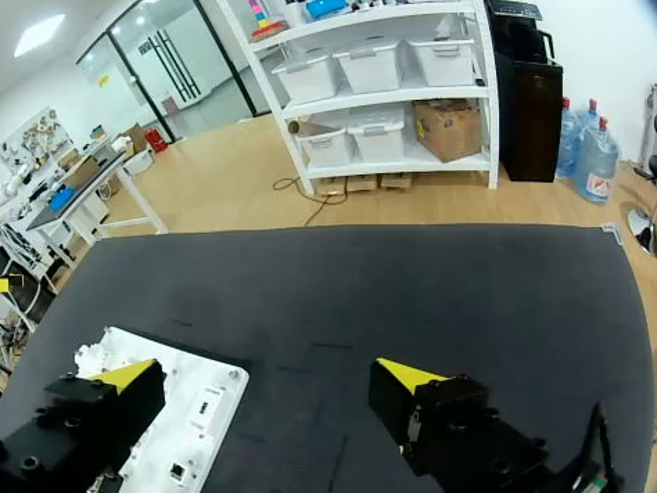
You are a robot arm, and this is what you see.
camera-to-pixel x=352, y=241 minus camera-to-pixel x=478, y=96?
roughly -66.5 cm
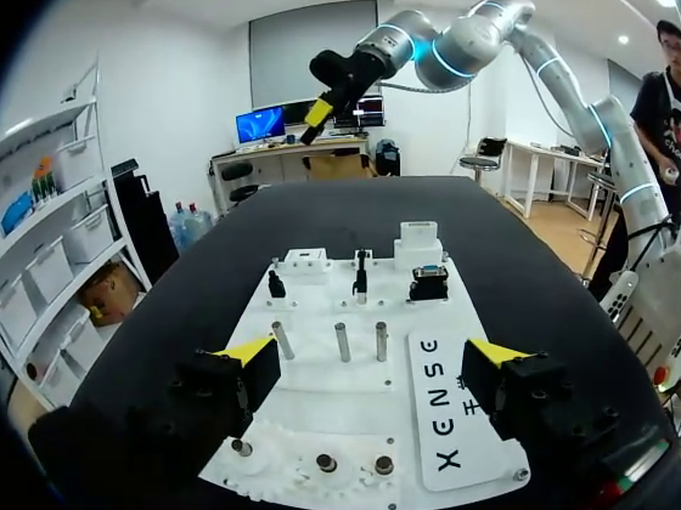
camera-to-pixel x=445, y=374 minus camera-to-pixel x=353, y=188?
roughly -51.4 cm
